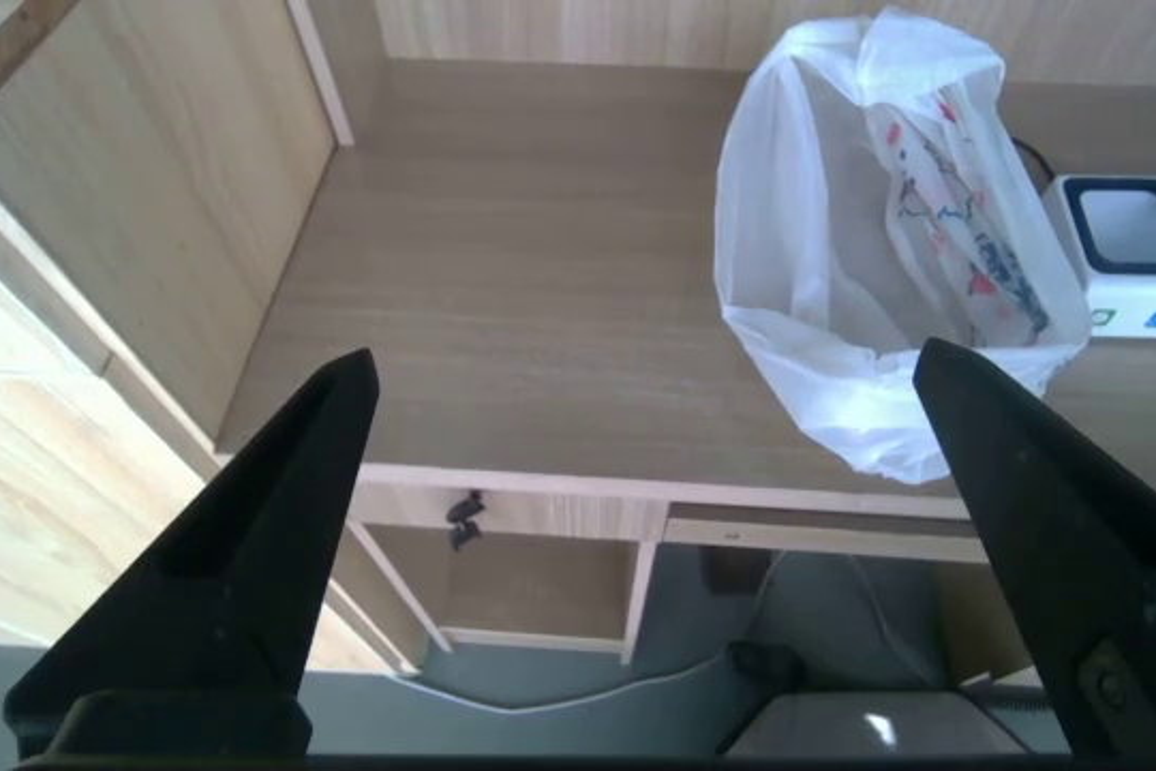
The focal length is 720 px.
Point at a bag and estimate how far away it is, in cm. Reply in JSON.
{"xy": [889, 236], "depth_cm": 53.1}
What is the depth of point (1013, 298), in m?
0.450
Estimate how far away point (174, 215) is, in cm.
41.6
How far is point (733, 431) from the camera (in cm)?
47.4
